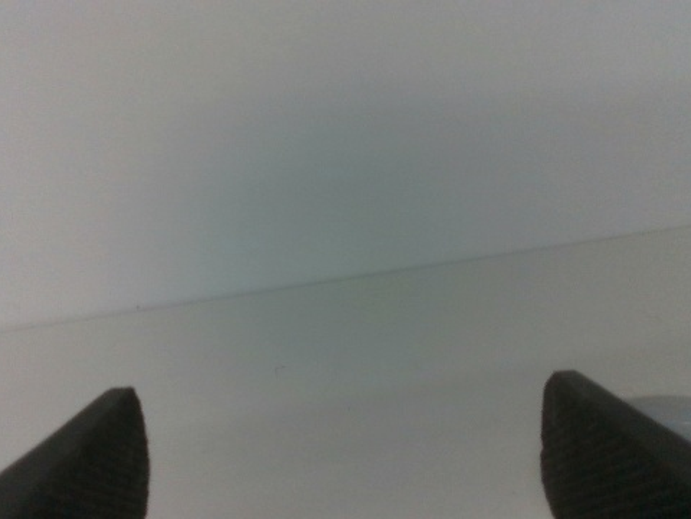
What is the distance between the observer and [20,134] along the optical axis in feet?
1.726

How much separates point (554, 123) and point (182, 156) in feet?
1.129

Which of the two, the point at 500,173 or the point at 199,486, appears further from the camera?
the point at 500,173

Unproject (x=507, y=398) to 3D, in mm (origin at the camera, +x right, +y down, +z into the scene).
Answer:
(125, 108, 507)

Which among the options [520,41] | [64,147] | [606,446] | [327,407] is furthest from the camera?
[520,41]

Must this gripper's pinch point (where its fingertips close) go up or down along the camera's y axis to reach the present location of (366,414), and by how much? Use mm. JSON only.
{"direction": "down", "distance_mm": 89}

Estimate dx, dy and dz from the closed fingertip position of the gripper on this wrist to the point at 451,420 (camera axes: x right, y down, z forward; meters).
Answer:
(0.077, 0.091, 0.370)

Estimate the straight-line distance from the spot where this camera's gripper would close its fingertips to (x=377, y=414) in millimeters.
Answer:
387

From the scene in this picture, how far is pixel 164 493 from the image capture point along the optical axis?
0.435 metres

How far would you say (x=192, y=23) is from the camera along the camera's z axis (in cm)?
51.6

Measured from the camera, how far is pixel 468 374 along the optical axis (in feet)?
1.748

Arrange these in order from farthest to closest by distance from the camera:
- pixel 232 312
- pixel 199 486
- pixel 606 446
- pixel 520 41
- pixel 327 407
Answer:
pixel 232 312
pixel 520 41
pixel 327 407
pixel 199 486
pixel 606 446

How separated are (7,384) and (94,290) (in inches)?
4.26

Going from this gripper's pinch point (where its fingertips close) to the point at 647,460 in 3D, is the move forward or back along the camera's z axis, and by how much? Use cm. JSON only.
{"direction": "back", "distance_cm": 3.3}

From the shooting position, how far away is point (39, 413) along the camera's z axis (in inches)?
19.82

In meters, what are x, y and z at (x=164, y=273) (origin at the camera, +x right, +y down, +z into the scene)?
(-0.168, 0.013, 0.605)

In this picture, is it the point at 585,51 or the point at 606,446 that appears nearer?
the point at 606,446

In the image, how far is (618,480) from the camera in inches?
3.65

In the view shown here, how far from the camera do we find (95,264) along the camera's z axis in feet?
1.922

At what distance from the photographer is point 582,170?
64.8 cm

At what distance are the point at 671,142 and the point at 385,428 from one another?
1.366 feet

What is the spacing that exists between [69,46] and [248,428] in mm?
325

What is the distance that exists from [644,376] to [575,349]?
2.23 inches

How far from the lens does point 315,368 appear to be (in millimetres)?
542

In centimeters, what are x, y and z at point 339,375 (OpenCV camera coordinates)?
(-0.5, 9.5, 53.4)

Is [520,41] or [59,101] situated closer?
[59,101]

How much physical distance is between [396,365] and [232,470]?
16.3 centimetres
